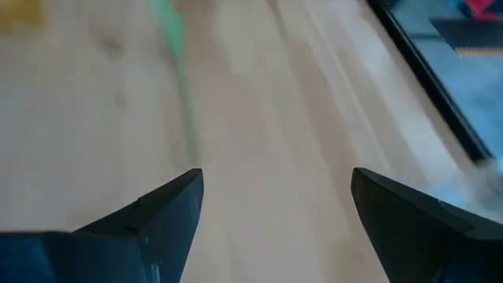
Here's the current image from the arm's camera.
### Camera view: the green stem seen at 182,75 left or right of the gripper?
left

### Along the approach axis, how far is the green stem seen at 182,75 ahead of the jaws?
0.248 meters

